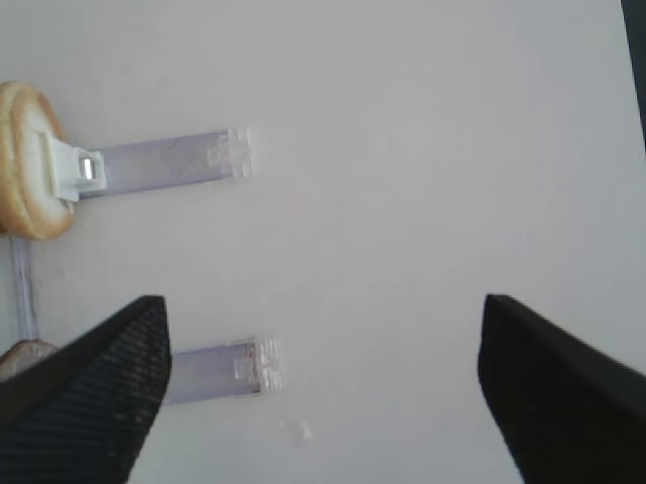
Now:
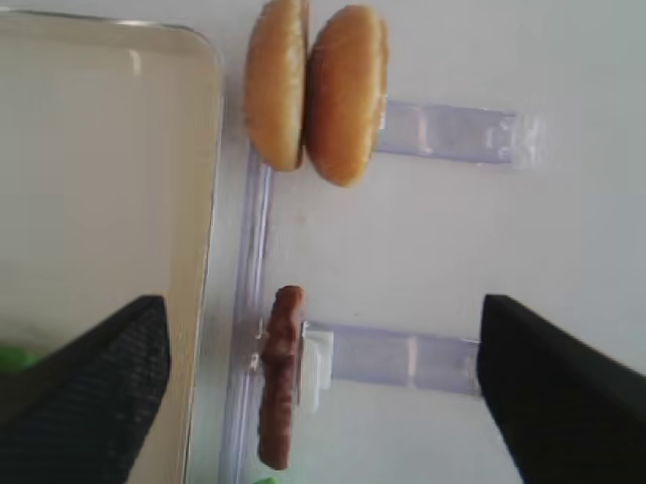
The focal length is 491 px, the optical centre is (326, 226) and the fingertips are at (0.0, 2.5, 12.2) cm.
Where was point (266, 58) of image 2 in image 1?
out of view
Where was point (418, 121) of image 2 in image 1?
[142, 159]
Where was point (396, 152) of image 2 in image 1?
[128, 191]
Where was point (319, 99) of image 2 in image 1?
out of view
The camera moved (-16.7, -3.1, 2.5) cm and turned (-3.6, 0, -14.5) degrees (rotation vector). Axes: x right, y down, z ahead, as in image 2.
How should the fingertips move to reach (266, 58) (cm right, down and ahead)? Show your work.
In image 1: out of view, so can't triangulate
Depth by eye ≈ 22.0 cm
Right of the camera = (x − centre x) × depth / focal length = (266 − 326) × 22.0 / 491 = -2.7 cm
Down from the camera = (y − centre y) × depth / focal length = (58 − 226) × 22.0 / 491 = -7.5 cm
From the fingertips = (right, down, depth) − fingertips = (-2.7, -7.5, 22.0) − (0.0, 2.5, 12.2) = (-2.7, -10.0, 9.8) cm
Between the fingers? no
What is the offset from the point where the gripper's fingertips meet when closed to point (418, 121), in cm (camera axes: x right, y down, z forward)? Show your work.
In image 1: (142, 159)
Lens distortion: small
Without the rotation = (142, 159) rotated by (3.6, 0, 14.5) degrees = (166, 83)
Disparity in x = 166 − 418 = -252 px
Pixels from centre = 166 − 326 = -160 px
Depth = (focal length × move right − pixels from centre × move ahead) / disparity = (491 × (-16.7) − (-160) × 2.5) / (-252) = (-8199.7 − (-400)) / (-252) = -7799.7 / (-252) = 31.0 cm
Right of the camera = (x − centre x) × depth / focal length = (418 − 326) × 31.0 / 491 = 5.8 cm
Down from the camera = (y − centre y) × depth / focal length = (121 − 226) × 31.0 / 491 = -6.6 cm
From the fingertips = (right, down, depth) − fingertips = (5.8, -6.6, 31.0) − (0.0, 2.5, 12.2) = (5.8, -9.1, 18.8) cm
Between the fingers? no
